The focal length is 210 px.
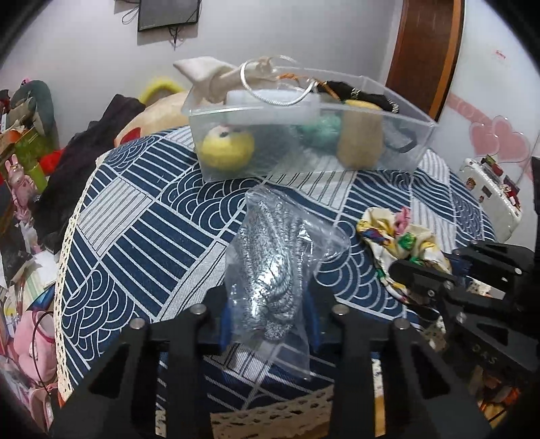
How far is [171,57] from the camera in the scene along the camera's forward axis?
0.947 meters

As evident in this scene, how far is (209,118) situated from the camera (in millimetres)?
129

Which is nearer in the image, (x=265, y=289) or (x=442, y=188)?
(x=265, y=289)

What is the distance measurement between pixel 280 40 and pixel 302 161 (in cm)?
158.5

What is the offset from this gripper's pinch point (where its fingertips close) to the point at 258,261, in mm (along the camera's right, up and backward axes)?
(-6, 12, 24)

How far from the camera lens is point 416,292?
10.7 centimetres

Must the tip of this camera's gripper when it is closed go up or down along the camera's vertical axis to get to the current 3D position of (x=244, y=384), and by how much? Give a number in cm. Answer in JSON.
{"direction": "down", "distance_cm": 5.5}

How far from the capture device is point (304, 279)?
0.335 ft

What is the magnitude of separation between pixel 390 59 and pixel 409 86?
1.276ft

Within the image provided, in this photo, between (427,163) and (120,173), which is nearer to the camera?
(120,173)

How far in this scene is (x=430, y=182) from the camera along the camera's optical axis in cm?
21.5

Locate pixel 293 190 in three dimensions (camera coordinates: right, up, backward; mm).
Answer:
(20, 24, -182)

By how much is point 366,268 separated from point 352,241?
2.5 centimetres

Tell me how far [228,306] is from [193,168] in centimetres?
15.1

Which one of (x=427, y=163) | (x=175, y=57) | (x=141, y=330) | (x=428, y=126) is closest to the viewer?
(x=141, y=330)

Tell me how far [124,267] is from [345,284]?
0.525 feet

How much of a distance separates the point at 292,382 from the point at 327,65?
199.8 centimetres

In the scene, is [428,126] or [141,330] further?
[428,126]

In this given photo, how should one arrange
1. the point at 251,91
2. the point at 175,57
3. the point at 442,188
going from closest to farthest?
the point at 251,91, the point at 442,188, the point at 175,57

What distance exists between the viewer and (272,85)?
0.489ft

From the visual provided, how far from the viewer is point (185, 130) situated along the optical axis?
23.7 cm

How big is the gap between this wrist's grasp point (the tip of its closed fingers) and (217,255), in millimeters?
39

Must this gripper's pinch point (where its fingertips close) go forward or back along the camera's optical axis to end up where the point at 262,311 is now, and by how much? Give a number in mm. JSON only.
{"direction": "back", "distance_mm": 36}

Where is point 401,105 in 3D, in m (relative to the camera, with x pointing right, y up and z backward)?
(0.170, 0.145, -0.200)

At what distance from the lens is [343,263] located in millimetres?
141

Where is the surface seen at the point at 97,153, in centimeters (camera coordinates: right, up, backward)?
(-53.8, 20.1, -45.6)

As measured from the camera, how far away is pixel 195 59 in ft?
0.447
